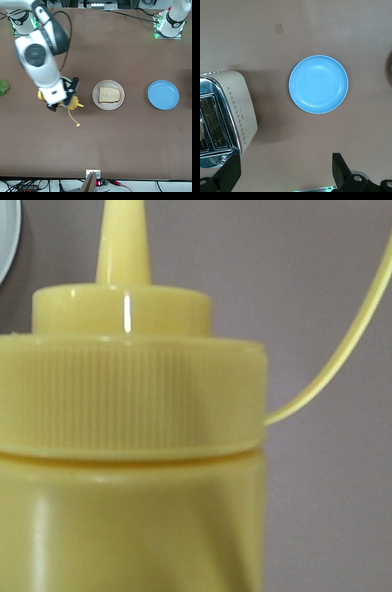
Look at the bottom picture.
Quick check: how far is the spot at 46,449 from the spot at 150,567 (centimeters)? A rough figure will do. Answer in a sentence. The distance separating the spot at 46,449 and the spot at 150,567 is roughly 2 centimeters.
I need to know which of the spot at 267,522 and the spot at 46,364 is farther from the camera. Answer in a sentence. Between the spot at 267,522 and the spot at 46,364, the more distant from the lens is the spot at 267,522.
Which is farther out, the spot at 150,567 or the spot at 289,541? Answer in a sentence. As for the spot at 150,567 and the spot at 289,541, the farther away is the spot at 289,541.
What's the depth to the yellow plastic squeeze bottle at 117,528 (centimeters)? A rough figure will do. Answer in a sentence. The distance from the camera to the yellow plastic squeeze bottle at 117,528 is 7 centimeters.
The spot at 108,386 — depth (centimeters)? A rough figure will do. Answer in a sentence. The estimated depth of the spot at 108,386 from the camera is 7 centimeters.
